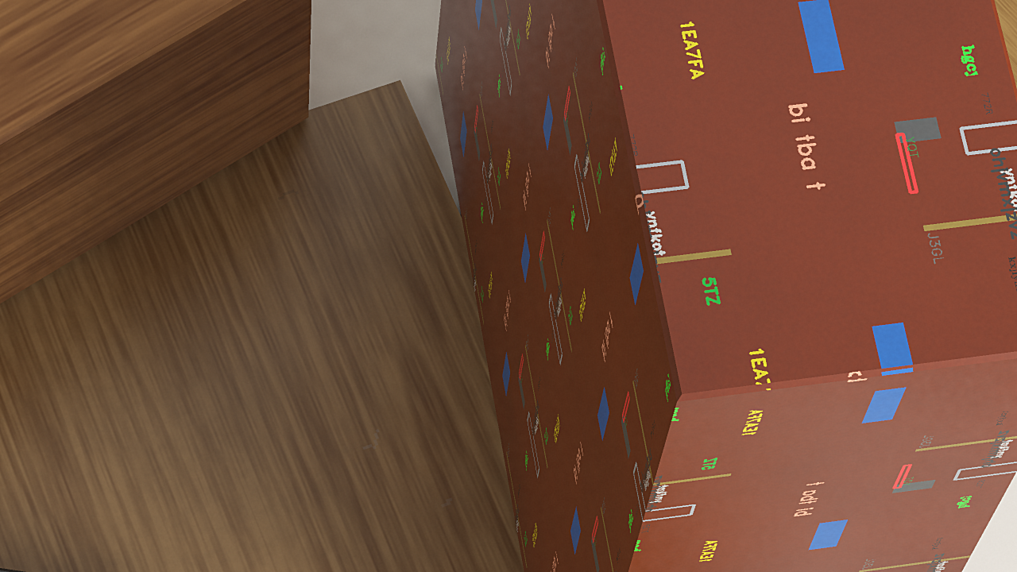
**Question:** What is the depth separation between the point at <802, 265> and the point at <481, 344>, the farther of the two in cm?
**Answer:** 21.5 centimeters

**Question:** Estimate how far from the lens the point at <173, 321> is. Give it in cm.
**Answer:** 71.1 centimeters

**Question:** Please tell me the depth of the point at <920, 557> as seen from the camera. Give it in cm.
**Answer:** 57.2 centimeters

